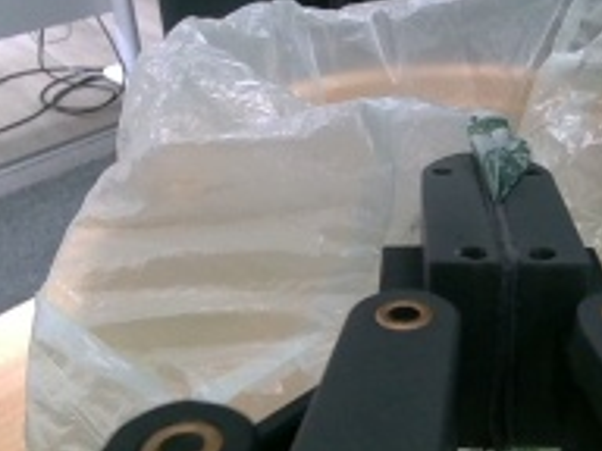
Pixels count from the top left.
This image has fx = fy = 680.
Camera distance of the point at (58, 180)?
Estimated at 6.1ft.
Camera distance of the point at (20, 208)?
Estimated at 5.8ft.
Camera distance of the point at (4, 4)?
Estimated at 6.2ft.
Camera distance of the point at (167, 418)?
Estimated at 0.2ft.
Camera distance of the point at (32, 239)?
Estimated at 5.4ft.
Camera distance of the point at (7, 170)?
Estimated at 6.1ft.
